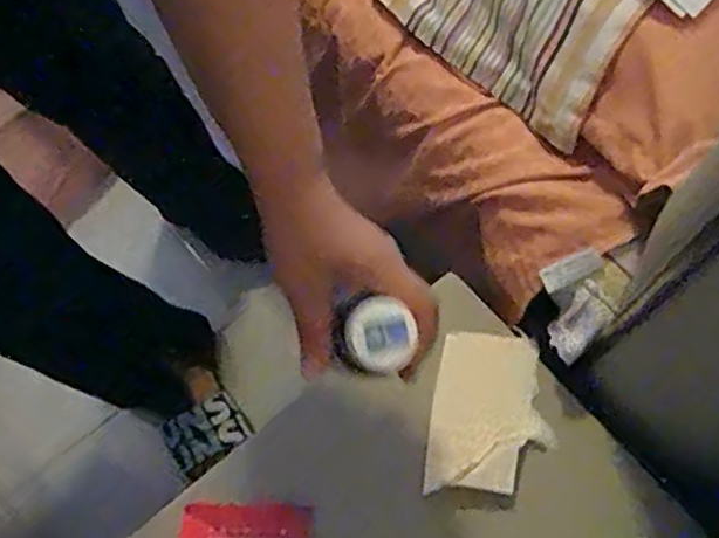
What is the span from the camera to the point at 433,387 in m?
0.562

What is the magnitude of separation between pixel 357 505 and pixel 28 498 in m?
0.738

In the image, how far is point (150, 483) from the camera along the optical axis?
1.116m

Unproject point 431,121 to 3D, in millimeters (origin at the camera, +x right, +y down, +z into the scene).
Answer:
(62, -126, 612)

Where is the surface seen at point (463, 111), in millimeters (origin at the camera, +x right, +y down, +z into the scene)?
(86, -131, 594)

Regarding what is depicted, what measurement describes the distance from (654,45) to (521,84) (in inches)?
4.42

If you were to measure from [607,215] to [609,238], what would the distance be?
17 millimetres

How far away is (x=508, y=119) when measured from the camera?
0.570 meters

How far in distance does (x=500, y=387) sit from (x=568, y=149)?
193mm

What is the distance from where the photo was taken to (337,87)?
2.198 feet

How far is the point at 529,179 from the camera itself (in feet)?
1.823

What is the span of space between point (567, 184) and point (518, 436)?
7.68 inches

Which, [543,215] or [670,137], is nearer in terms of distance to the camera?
[670,137]

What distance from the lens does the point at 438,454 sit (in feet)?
1.776

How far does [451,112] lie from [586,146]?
0.405 feet

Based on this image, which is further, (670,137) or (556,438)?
(556,438)

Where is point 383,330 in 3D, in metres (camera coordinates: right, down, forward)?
(0.014, 0.034, 0.416)

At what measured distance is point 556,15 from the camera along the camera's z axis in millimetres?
523

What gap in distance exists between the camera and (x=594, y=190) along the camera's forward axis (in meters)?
0.527

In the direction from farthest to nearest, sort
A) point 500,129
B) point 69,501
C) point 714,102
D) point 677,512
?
point 69,501, point 500,129, point 677,512, point 714,102

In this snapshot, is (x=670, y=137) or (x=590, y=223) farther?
(x=590, y=223)

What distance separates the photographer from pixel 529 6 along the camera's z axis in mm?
538

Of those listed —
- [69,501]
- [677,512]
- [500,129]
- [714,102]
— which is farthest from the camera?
[69,501]
